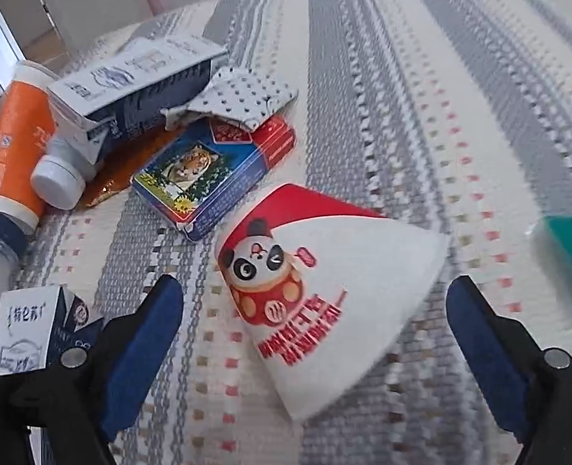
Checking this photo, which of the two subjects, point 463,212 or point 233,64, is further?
point 233,64

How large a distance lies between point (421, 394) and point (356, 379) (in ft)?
0.10

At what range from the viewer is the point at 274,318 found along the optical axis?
13.2 cm

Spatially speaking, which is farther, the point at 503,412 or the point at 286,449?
the point at 286,449

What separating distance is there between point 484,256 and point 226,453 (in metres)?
0.14

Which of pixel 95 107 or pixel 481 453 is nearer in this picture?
pixel 481 453

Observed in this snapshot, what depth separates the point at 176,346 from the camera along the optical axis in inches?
6.69

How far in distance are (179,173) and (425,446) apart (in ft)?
0.61

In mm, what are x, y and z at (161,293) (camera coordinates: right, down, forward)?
(-36, 18, 103)

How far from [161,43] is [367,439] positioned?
0.28m

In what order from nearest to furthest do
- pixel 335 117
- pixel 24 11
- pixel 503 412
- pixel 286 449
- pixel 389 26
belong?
pixel 503 412 < pixel 286 449 < pixel 335 117 < pixel 389 26 < pixel 24 11

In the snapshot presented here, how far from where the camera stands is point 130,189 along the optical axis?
0.24 metres

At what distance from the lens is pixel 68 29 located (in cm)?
153.2

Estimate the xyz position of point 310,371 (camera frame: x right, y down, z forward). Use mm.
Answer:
(8, 50, 127)

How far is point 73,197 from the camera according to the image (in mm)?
226

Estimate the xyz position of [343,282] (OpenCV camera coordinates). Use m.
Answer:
(0.021, 0.018, 0.133)

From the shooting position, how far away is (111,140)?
20.2 cm

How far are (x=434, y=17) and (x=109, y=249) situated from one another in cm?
34.2

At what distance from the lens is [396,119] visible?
22.2cm

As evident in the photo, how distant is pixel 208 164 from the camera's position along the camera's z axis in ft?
0.68

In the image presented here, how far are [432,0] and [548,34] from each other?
13.1 cm

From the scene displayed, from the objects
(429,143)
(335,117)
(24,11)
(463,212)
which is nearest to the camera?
(463,212)

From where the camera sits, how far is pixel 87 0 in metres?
1.40
